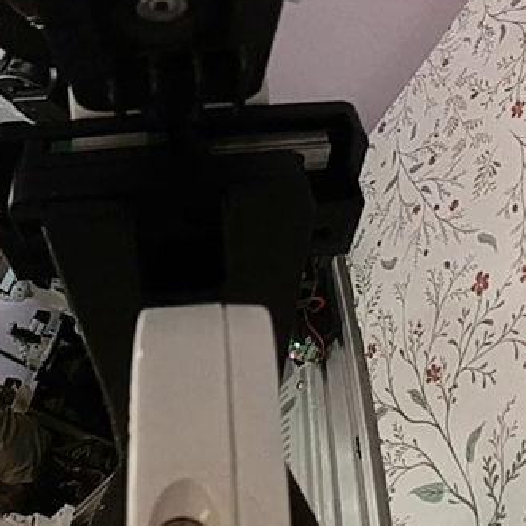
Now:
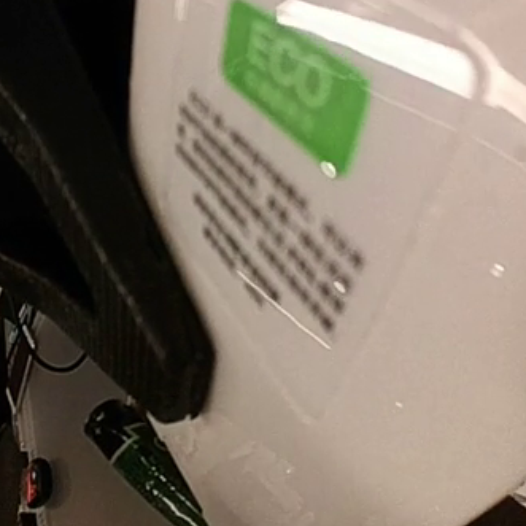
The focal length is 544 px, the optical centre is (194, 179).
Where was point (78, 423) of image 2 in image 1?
hidden
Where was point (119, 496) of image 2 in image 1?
hidden
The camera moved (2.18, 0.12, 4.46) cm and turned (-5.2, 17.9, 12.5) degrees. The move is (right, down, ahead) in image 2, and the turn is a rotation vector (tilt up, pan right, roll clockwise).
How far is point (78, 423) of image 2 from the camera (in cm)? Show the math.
Same point in image 1: hidden, so can't triangulate
Depth by eye ≈ 61.7 cm
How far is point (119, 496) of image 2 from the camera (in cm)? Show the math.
Same point in image 1: hidden, so can't triangulate
Depth by eye ≈ 48.2 cm
